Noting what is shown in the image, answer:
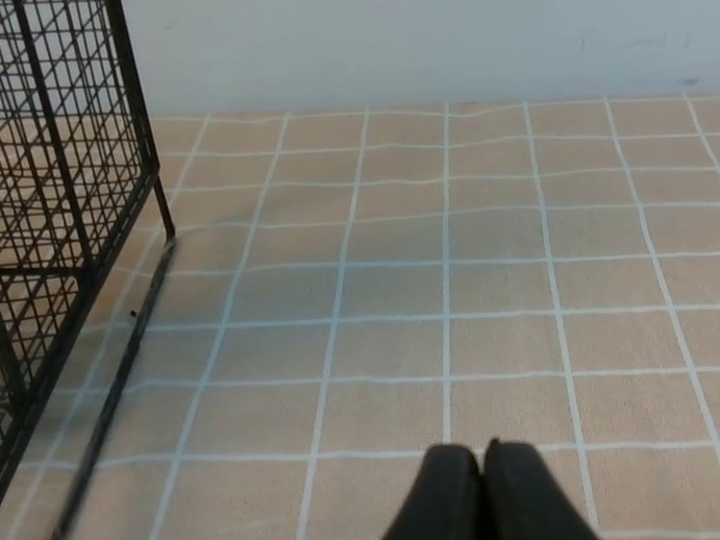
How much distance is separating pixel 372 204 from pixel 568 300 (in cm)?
13.3

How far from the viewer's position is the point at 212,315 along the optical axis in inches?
17.11

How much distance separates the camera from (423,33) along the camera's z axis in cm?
58.3

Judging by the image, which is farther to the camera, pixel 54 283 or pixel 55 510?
pixel 54 283

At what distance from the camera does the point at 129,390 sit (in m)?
0.395

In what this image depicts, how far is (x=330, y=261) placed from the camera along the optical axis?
18.23 inches

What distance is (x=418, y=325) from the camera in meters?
0.412

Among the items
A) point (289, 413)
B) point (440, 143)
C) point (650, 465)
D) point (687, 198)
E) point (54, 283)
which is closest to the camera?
point (650, 465)

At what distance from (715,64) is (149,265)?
0.365 meters

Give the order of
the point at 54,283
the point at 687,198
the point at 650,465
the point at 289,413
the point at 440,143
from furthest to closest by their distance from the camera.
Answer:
the point at 440,143
the point at 687,198
the point at 54,283
the point at 289,413
the point at 650,465

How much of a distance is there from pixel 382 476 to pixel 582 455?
7.3 centimetres

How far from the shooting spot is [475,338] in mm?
401

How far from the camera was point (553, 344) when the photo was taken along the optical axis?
1.287ft

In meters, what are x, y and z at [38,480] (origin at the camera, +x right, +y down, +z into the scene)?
(-0.116, 0.076, 0.356)

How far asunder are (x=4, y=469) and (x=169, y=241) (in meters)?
0.186

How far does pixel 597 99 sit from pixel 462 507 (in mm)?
532

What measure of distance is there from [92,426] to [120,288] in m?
0.097

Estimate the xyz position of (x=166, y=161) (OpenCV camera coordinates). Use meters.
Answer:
(-0.113, -0.064, 0.572)

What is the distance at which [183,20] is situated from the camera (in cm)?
59.1

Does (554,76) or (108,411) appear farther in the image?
(554,76)

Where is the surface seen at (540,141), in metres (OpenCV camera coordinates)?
(0.106, -0.076, 0.550)

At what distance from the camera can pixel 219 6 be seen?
0.584 m

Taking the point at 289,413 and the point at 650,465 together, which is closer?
the point at 650,465
